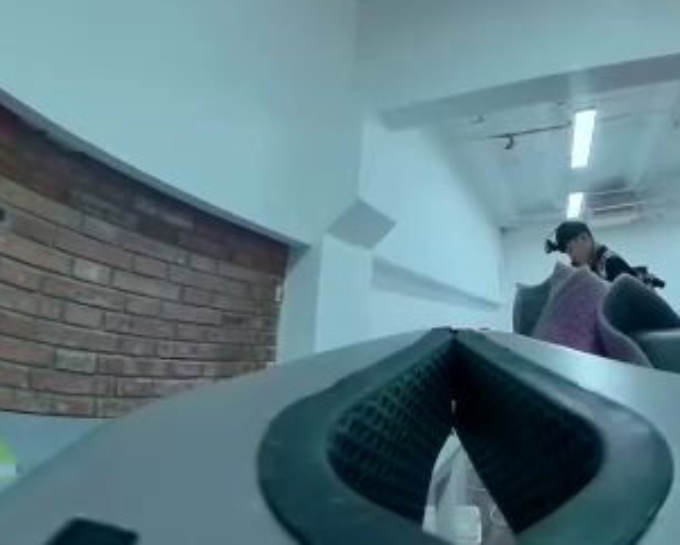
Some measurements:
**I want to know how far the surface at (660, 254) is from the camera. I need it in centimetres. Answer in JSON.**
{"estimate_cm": 366.4}

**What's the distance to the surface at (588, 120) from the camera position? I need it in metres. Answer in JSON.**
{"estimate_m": 2.342}

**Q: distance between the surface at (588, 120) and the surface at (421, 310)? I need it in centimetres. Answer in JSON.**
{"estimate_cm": 236.5}

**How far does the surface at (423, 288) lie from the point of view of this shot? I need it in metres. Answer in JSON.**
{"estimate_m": 3.020}

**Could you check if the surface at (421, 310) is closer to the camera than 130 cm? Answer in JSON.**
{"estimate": false}

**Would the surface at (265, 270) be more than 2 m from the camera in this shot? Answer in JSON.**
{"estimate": false}

